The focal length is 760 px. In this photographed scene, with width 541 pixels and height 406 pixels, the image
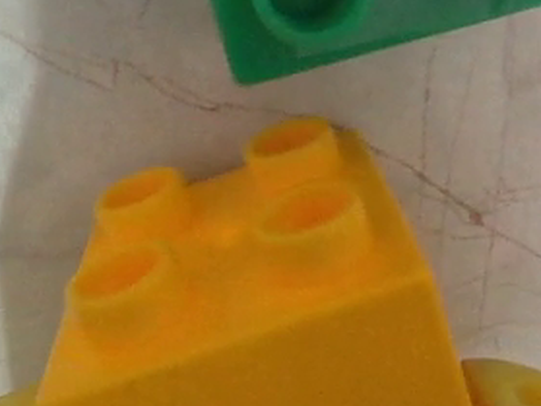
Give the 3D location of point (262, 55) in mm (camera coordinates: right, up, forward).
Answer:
(-1, 12, 62)

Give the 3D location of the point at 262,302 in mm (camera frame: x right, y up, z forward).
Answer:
(-1, -8, 62)

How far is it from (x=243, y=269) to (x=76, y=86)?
29 millimetres

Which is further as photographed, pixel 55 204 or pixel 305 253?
pixel 55 204

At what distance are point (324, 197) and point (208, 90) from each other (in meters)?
0.023

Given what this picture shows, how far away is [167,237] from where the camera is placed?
0.075 metres

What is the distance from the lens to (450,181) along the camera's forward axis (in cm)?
9.1

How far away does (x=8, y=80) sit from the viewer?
3.15 inches

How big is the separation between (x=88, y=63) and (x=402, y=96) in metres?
0.035

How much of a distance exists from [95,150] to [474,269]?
1.91 inches

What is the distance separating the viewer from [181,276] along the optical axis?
6.7 cm

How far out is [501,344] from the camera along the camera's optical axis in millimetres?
102

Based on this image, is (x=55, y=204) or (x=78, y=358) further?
(x=55, y=204)

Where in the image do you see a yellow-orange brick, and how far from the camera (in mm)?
[266, 377], 60 mm

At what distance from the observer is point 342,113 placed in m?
0.086

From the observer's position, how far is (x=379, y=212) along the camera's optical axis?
6.7 cm

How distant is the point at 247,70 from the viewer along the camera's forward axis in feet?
0.206
